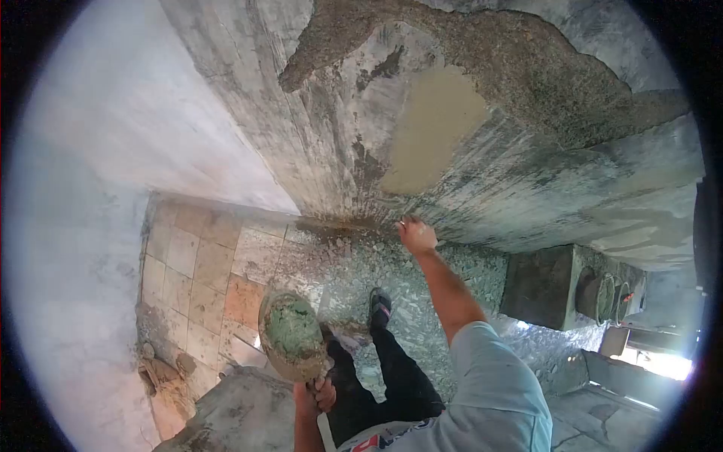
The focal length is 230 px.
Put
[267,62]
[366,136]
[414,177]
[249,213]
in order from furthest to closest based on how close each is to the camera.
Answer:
[249,213]
[414,177]
[366,136]
[267,62]

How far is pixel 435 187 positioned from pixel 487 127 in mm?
295

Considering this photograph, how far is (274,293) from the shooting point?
14.68 inches

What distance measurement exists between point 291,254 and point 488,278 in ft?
3.90

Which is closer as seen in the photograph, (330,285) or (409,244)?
(409,244)

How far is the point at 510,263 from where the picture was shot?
1.25 metres

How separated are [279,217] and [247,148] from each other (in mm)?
750

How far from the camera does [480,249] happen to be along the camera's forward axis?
1.26 m

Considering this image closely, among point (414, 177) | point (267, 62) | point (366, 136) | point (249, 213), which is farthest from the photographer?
point (249, 213)

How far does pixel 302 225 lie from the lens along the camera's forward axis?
1.28m

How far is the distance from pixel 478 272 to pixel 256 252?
1.33m

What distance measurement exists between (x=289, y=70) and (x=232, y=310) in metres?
1.40

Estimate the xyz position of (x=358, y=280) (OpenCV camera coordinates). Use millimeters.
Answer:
(-5, 248, 1261)

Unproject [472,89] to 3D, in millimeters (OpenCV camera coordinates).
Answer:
(149, -192, 235)

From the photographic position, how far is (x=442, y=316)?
463 millimetres

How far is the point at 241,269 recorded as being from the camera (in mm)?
1262

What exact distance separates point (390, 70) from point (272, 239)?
1.19m

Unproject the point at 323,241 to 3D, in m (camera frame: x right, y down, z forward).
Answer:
(-0.199, 0.033, 1.281)

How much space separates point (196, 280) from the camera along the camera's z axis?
4.069ft

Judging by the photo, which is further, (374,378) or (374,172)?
(374,378)

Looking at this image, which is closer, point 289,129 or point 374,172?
point 289,129

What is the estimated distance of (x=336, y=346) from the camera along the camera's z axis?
1203 millimetres

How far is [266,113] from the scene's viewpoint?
1.195 ft
